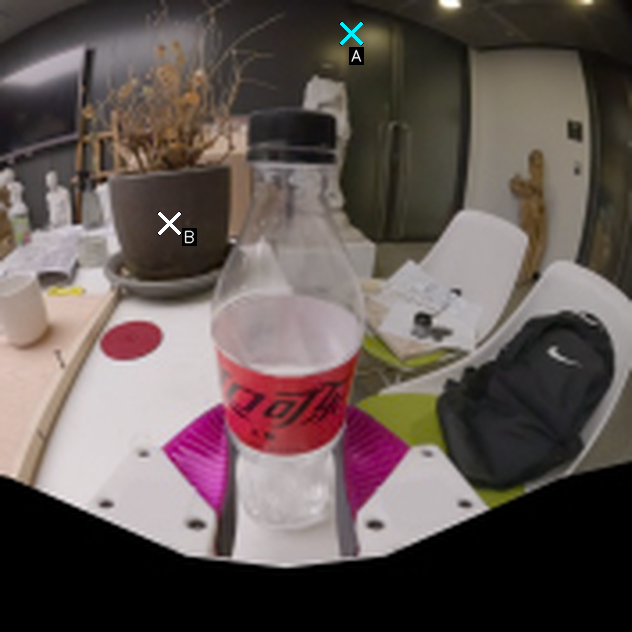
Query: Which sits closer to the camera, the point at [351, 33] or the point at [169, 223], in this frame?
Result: point at [169, 223]
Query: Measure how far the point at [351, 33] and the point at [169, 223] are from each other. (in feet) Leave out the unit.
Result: 10.3
